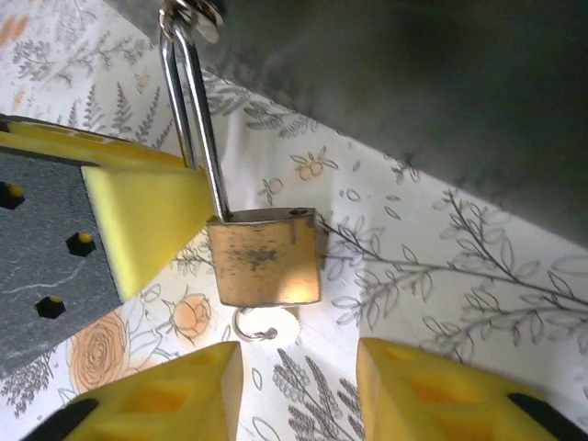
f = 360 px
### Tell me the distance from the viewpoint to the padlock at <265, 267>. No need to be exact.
Approx. 4 in

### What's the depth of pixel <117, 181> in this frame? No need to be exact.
Approx. 3 in

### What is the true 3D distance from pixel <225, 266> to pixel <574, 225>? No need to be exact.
Approx. 3 in

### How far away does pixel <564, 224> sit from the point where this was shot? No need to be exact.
Approx. 3 in

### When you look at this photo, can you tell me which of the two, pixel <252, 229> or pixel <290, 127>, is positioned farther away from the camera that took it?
Pixel <290, 127>

